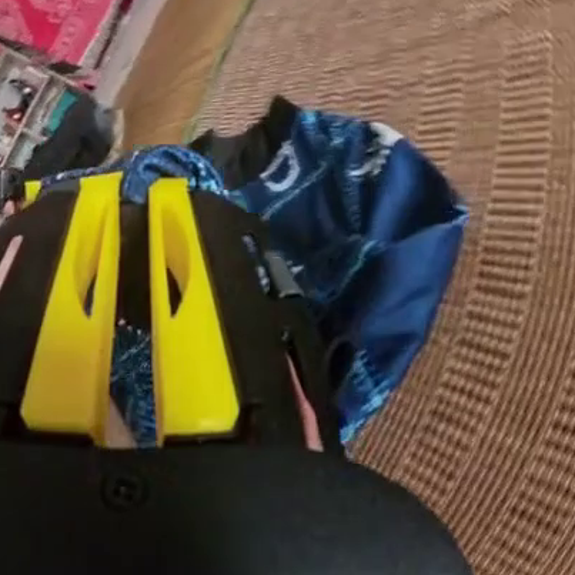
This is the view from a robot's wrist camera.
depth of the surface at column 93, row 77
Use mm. Approx. 2576 mm
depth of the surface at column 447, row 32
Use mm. Approx. 410 mm
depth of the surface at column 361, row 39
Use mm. Approx. 517 mm
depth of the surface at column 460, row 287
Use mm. Approx. 357 mm
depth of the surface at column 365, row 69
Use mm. Approx. 498 mm
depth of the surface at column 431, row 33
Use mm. Approx. 427 mm
